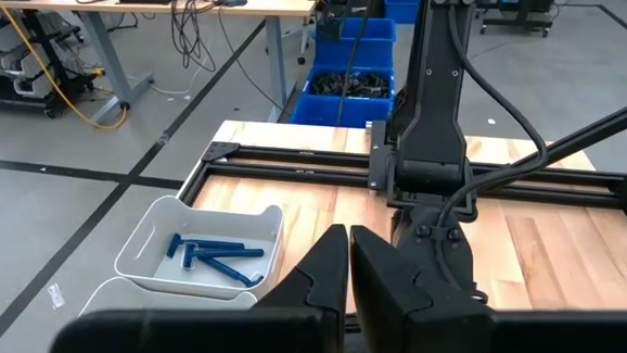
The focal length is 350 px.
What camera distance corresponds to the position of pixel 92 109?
2.494 meters

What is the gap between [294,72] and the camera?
2811 mm

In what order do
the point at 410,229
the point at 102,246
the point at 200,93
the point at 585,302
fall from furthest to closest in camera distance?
the point at 200,93 → the point at 102,246 → the point at 585,302 → the point at 410,229

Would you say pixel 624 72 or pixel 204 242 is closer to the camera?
pixel 204 242

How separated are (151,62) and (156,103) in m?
0.755

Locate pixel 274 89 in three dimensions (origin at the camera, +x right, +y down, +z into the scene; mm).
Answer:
(-248, -559, 2279)

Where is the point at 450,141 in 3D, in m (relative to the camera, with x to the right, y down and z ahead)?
(0.128, -0.032, 0.326)

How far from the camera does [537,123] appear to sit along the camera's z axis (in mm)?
2223

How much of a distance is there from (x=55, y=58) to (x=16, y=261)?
5.102ft

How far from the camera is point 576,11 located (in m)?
3.792

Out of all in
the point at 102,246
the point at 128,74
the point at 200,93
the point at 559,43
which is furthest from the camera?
the point at 559,43

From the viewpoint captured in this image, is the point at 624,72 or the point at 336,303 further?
the point at 624,72

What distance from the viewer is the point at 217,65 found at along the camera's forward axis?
2.989 metres

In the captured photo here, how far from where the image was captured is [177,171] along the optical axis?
6.513 feet

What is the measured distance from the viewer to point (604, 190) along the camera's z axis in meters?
0.589

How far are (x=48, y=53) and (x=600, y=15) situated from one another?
198.85 inches

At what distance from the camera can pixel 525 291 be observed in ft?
1.528

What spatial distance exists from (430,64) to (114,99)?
271.5cm

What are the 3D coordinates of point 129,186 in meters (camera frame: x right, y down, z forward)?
(-0.994, 0.053, 1.899)

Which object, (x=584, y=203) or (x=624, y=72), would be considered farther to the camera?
(x=624, y=72)

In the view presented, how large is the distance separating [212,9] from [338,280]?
1914 mm

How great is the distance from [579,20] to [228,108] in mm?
3711

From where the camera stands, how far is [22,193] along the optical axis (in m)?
1.868
